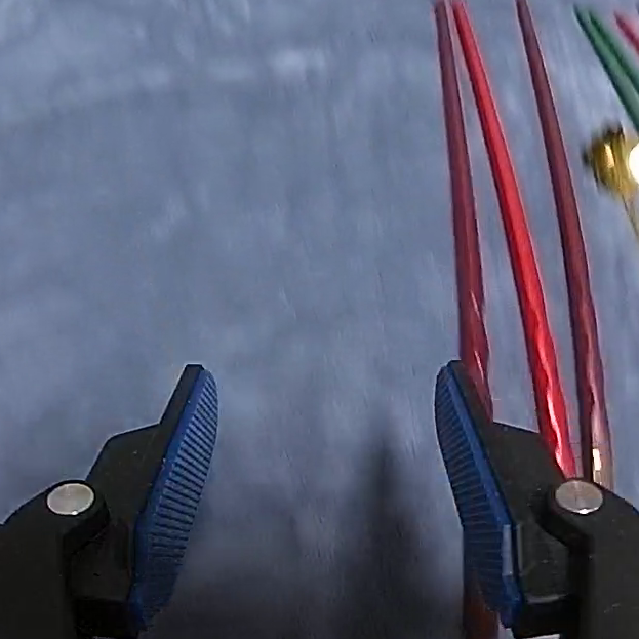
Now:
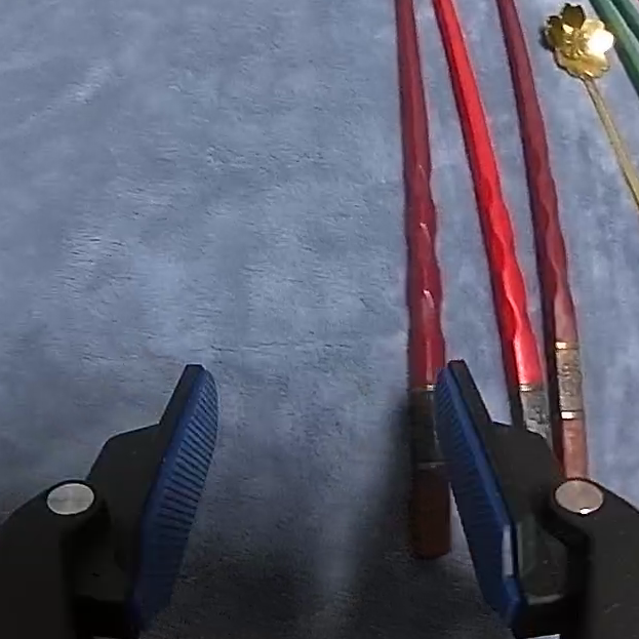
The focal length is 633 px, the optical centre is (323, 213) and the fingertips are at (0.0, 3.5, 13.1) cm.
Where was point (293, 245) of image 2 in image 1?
[361, 376]
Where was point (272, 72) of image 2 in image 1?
[335, 209]
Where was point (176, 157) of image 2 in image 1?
[252, 298]
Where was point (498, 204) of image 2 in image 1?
[543, 327]
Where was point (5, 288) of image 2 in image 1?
[96, 416]
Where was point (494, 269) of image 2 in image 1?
[538, 388]
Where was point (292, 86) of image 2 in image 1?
[355, 225]
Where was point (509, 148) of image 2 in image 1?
[553, 274]
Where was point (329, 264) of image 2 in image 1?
[393, 392]
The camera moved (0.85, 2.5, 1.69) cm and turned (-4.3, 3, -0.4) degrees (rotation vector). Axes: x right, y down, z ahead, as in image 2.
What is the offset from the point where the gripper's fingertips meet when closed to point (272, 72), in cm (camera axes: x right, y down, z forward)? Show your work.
Same point in image 1: (335, 209)
Lens distortion: small
Corrected for the turn = (335, 209) rotated by (4.3, -3, 0.4) degrees = (302, 161)
Parallax in y = 161 - 72 = 89 px
Pixels from centre = 161 - 213 = -52 px
Depth = (focal length · move down - pixels from centre · move ahead) / parallax = (633 · 2.5 - (-52) · 1.69) / 89 = (1582.5 - (-87.88)) / 89 = 1670.38 / 89 = 18.8 cm
Right of the camera = (x - centre x) · depth / focal length = (272 - 323) · 18.8 / 633 = -1.5 cm
Down from the camera = (y - centre y) · depth / focal length = (72 - 213) · 18.8 / 633 = -4.2 cm
From the fingertips = (right, down, depth) - fingertips = (-1.5, -4.2, 18.8) - (0.0, 3.5, 13.1) = (-1.5, -7.7, 5.7) cm
Between the fingers? no
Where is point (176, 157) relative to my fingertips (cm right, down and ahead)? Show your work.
Same point in image 1: (252, 298)
Lens distortion: small
Corrected for the turn = (252, 298) rotated by (4.3, -3, 0.4) degrees = (218, 250)
Parallax in y = 250 - 157 = 93 px
Pixels from centre = 250 - 213 = 37 px
Depth = (focal length · move down - pixels from centre · move ahead) / parallax = (633 · 2.5 - 37 · 1.69) / 93 = (1582.5 - 62.53) / 93 = 1519.97 / 93 = 16.3 cm
Right of the camera = (x - centre x) · depth / focal length = (176 - 323) · 16.3 / 633 = -3.8 cm
Down from the camera = (y - centre y) · depth / focal length = (157 - 213) · 16.3 / 633 = -1.4 cm
From the fingertips = (right, down, depth) - fingertips = (-3.8, -1.4, 16.3) - (0.0, 3.5, 13.1) = (-3.8, -4.9, 3.2) cm
Between the fingers? no
